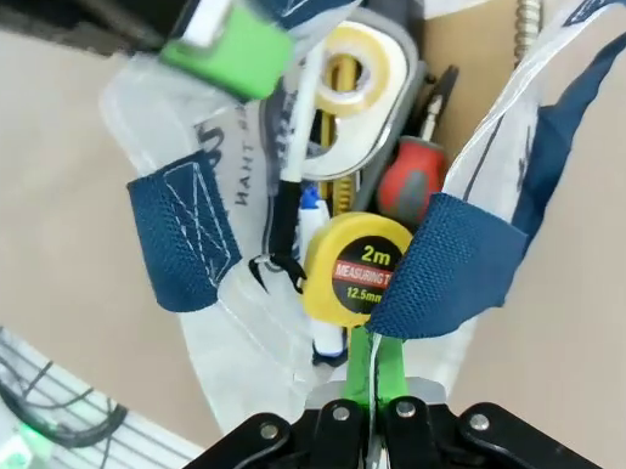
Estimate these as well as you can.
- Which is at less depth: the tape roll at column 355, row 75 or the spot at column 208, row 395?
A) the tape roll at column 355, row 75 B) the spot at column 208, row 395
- A
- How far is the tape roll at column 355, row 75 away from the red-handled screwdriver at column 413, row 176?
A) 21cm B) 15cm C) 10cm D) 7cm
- D
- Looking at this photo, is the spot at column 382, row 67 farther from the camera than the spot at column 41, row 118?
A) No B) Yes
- A
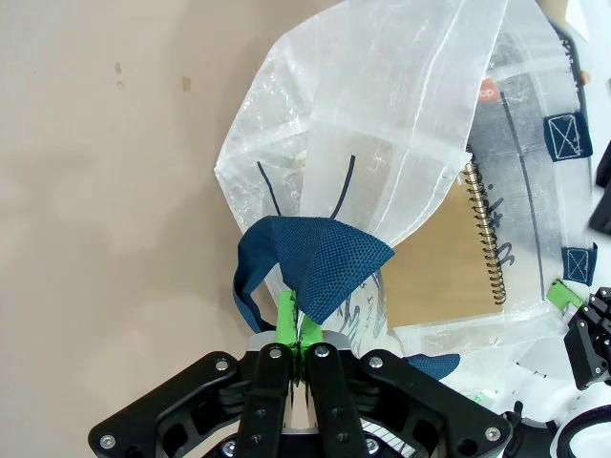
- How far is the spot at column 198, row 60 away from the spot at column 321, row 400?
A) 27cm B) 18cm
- A
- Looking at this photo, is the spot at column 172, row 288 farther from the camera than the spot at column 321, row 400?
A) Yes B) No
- A
